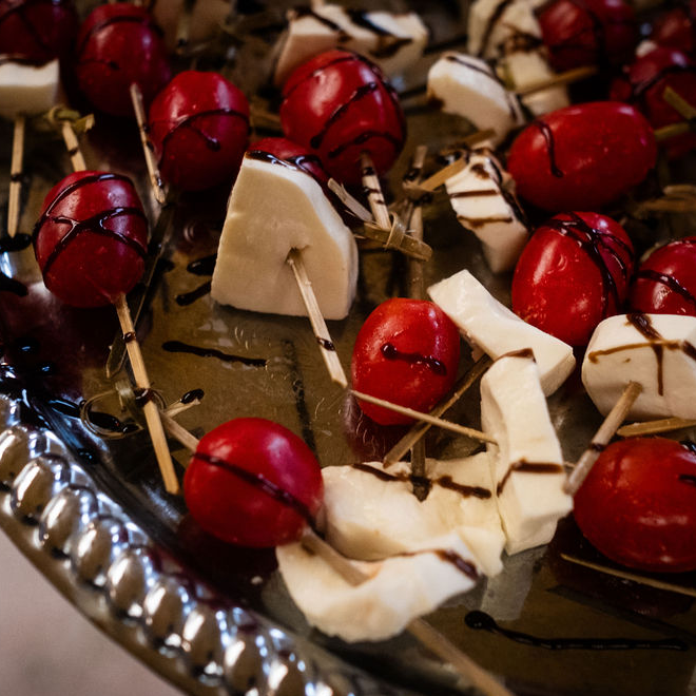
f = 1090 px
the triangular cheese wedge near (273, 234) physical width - 3 centimetres.
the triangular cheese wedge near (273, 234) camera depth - 20 centimetres.
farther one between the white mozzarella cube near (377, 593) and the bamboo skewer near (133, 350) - The bamboo skewer.
